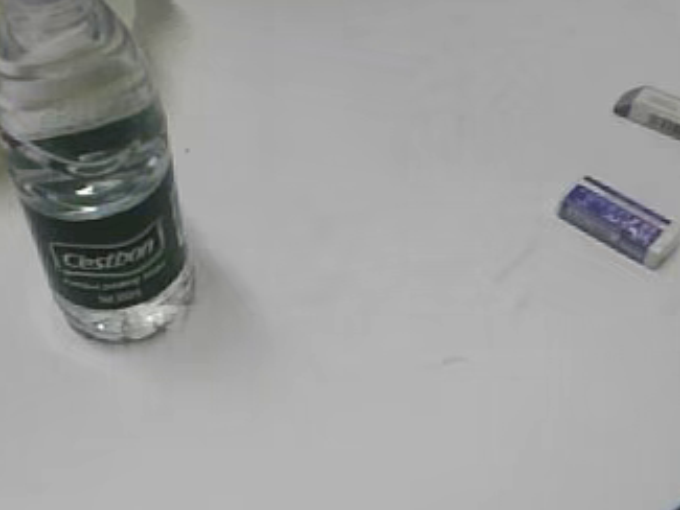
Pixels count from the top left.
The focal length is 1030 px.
In a list sorted by decreasing x-coordinate, would an object exactly at the image centre come before or after the bottle at pixel (x=78, y=118)?
Before
If the image were mirrored left-to-right, which side would the blue-and-white eraser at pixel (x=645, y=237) be on relative to the bottle at pixel (x=78, y=118), right or left?
Left
